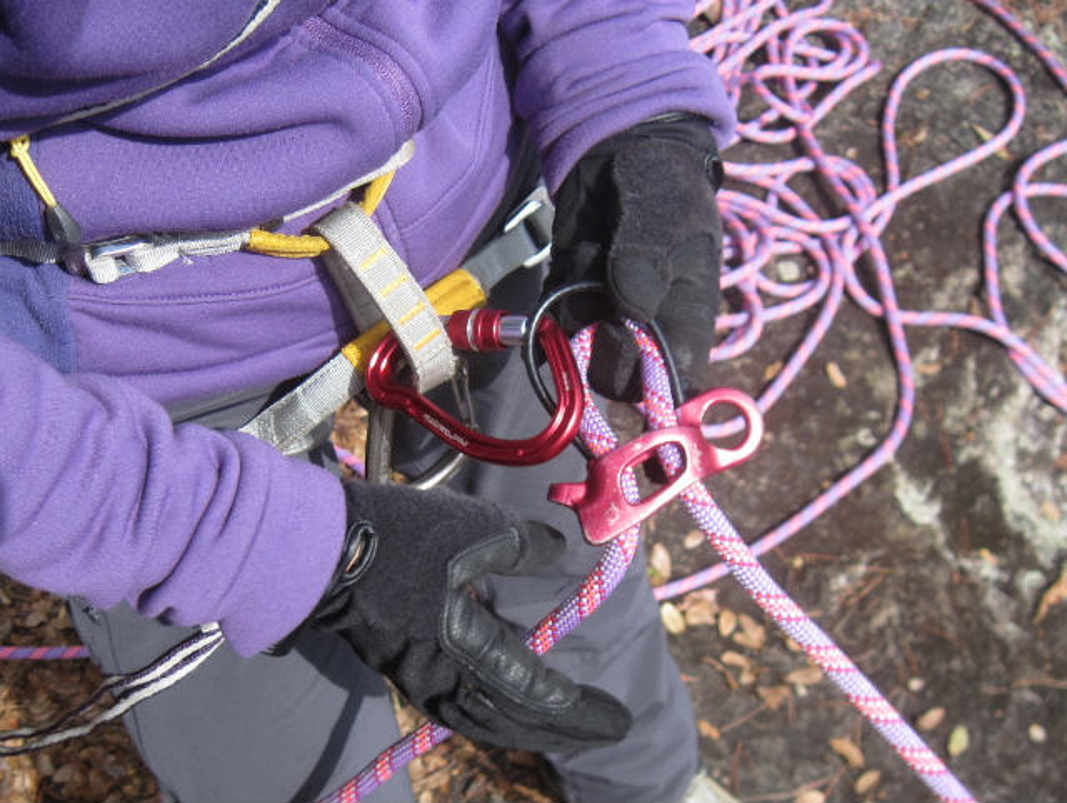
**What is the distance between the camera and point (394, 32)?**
69.4 centimetres

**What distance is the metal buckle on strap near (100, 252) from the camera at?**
68.0 centimetres

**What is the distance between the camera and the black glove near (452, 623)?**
74.5 centimetres

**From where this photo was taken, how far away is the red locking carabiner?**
77.6 centimetres

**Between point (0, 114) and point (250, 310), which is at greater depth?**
point (250, 310)

